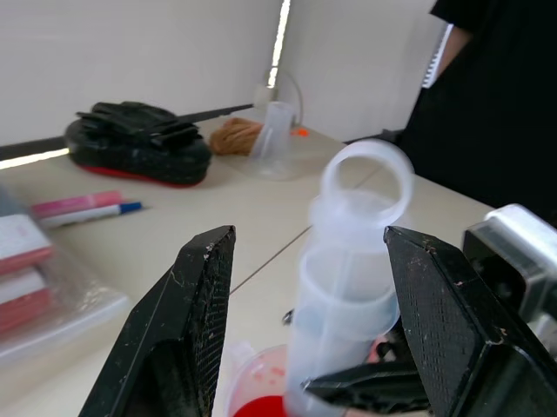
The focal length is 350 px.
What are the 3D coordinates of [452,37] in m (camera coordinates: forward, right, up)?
(0.809, 0.423, 0.417)

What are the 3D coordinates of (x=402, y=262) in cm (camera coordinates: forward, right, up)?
(9.1, 3.4, -1.4)

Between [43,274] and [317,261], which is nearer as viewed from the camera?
[317,261]

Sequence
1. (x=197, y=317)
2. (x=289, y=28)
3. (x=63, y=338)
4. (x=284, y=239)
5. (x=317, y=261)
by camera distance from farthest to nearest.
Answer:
(x=289, y=28) > (x=284, y=239) > (x=63, y=338) > (x=317, y=261) > (x=197, y=317)

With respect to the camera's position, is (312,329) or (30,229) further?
(30,229)

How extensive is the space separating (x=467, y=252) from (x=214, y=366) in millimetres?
150

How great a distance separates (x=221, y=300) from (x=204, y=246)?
14 millimetres

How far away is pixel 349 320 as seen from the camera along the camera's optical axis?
0.131m

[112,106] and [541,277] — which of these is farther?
[112,106]

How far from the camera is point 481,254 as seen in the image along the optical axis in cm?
16.3

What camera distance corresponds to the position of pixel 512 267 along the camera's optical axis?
147 millimetres

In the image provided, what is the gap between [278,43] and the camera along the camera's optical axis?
114.8 centimetres

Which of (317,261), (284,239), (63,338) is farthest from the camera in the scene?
(284,239)

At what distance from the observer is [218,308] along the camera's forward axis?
0.259ft

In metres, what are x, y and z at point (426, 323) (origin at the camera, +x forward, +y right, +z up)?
(0.076, 0.033, -0.025)

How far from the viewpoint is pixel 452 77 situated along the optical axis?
78.5cm

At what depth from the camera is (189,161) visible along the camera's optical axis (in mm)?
532

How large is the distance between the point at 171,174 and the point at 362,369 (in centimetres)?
44.2

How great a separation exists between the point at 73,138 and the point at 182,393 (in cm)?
55.7

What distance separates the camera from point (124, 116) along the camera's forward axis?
1.824 feet

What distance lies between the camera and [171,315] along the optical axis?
6.2cm

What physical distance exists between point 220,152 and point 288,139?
0.439ft

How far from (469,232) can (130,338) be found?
0.164 metres
